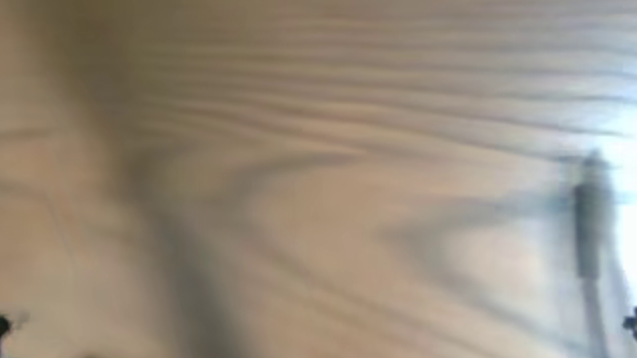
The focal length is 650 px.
**Question:** So is point column 149, row 95 further from the camera than 800mm, would you say?
**Answer:** no

**Question:** So is point column 493, row 227 further from the camera than 110mm, would you say?
**Answer:** yes

**Question:** So is point column 251, row 143 further from the camera than 130mm, would you say?
**Answer:** yes

**Question:** So is point column 195, row 197 further from the camera than 630mm, would you say?
**Answer:** no

